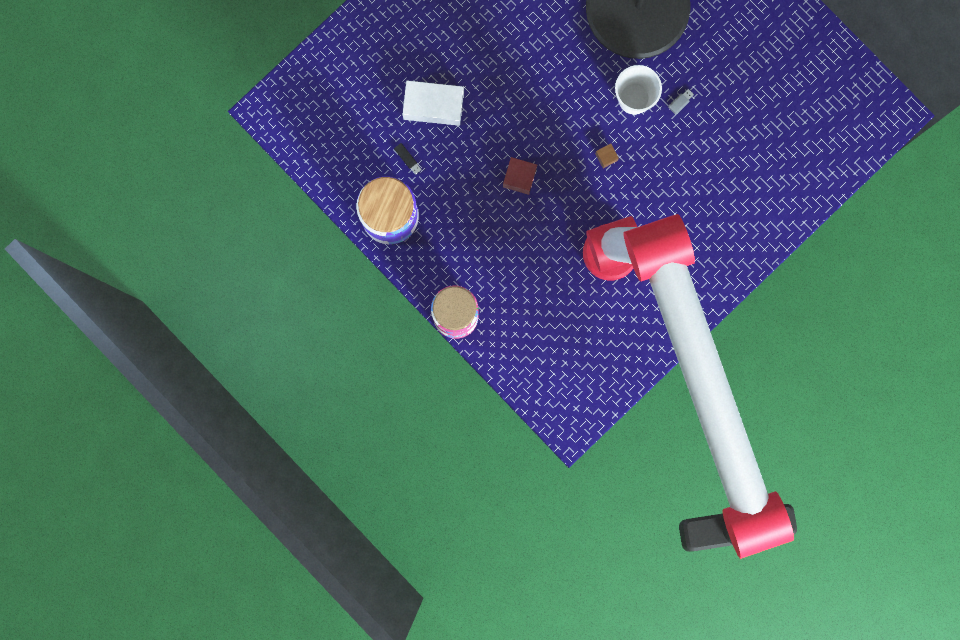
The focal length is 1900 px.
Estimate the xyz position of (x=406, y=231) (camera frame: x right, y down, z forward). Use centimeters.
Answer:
(-10.8, -13.0, 277.8)

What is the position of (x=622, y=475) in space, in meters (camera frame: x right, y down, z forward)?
(0.266, 0.291, 3.543)

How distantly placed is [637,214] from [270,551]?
3.585ft

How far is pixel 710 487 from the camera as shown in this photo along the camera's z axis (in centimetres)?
354.2

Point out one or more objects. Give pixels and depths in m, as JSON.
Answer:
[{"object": "jar", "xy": [455, 311], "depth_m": 2.696}, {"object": "block", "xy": [433, 103], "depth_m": 2.831}]

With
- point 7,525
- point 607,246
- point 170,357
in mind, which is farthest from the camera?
point 7,525

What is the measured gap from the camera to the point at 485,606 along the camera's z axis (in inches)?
138.77

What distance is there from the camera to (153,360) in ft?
9.34

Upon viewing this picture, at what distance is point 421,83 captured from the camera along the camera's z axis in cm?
283.3

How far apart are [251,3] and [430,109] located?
909 mm

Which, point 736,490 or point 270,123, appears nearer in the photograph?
point 736,490

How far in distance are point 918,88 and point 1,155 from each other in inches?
68.30

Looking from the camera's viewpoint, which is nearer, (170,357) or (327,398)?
(170,357)

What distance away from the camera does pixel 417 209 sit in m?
2.82

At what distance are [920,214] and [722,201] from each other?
2.810ft

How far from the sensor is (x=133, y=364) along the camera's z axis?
2576mm

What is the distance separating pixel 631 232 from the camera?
2.27m

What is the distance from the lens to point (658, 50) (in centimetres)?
286.3
